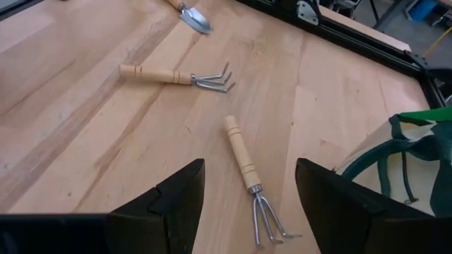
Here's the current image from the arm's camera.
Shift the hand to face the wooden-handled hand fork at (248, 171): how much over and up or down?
Right 1.4 centimeters; down 7.9 centimeters
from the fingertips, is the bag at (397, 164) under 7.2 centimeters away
Nope
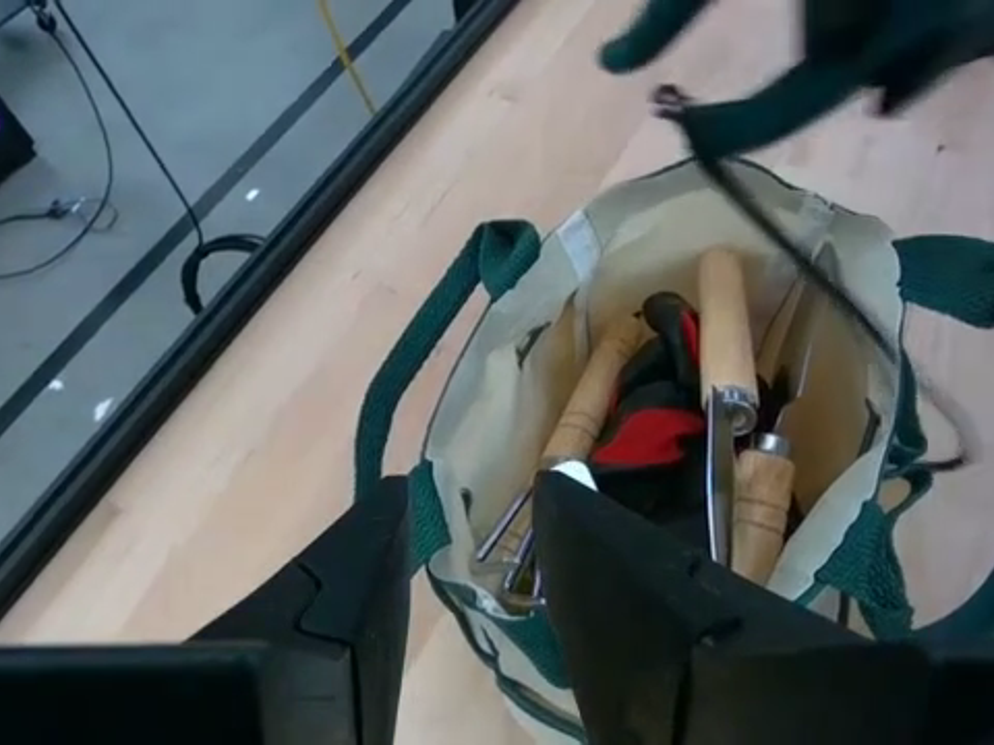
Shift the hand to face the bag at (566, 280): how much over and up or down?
Right 4.9 centimeters; up 0.5 centimeters
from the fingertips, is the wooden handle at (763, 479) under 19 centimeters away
Yep
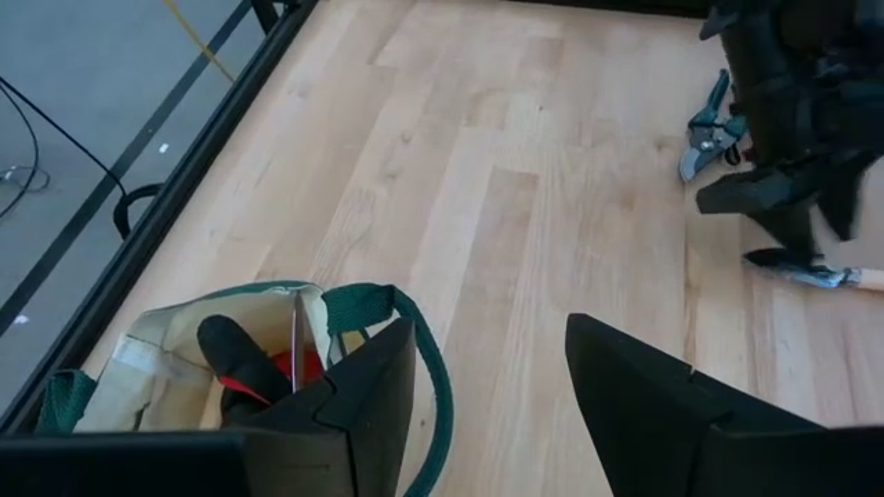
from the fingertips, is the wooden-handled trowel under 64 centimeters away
Yep
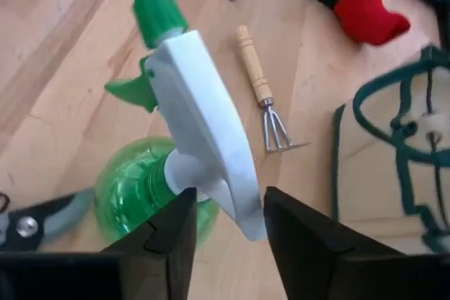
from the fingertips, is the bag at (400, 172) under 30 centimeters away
Yep
